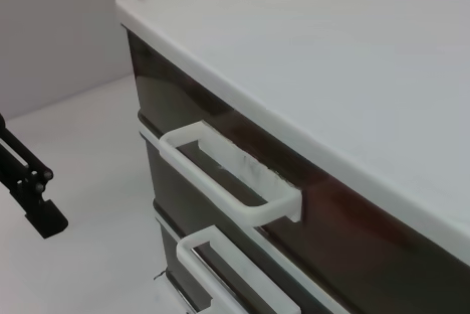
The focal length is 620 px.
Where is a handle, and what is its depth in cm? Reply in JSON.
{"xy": [283, 197], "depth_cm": 33.5}
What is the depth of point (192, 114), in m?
0.410
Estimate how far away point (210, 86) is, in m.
0.359
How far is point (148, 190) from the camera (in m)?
0.736
